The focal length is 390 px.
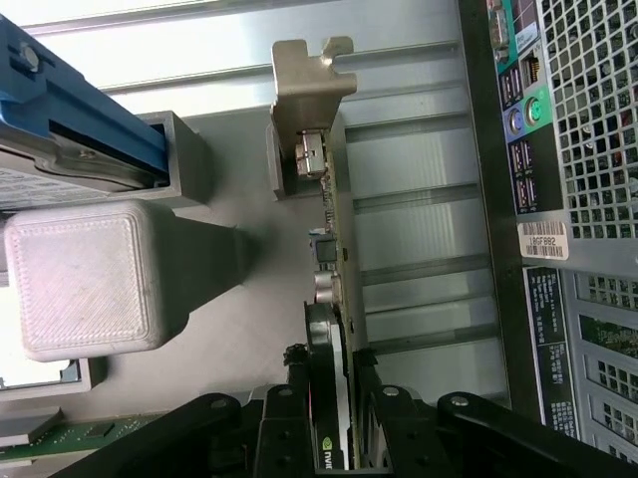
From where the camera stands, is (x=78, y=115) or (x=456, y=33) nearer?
(x=78, y=115)

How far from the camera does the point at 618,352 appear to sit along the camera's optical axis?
170 mm

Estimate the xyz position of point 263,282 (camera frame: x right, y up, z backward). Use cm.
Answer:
(-2.9, -2.1, -21.3)

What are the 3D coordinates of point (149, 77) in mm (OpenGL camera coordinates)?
(-93, 92, -215)

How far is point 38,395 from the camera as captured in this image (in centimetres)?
19.6

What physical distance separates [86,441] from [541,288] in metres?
0.24

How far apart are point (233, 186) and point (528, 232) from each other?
0.15m

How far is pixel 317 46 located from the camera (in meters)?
0.22

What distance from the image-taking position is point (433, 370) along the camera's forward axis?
0.22 meters

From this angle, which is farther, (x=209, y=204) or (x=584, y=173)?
(x=209, y=204)

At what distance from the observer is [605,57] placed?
13.2 centimetres

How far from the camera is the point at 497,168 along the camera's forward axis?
200mm

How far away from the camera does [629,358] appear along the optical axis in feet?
0.54

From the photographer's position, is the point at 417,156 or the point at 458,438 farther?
the point at 417,156

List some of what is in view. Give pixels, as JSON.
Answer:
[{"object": "gpu", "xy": [334, 234]}]

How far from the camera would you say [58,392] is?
0.645 ft

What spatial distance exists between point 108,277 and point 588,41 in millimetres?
170
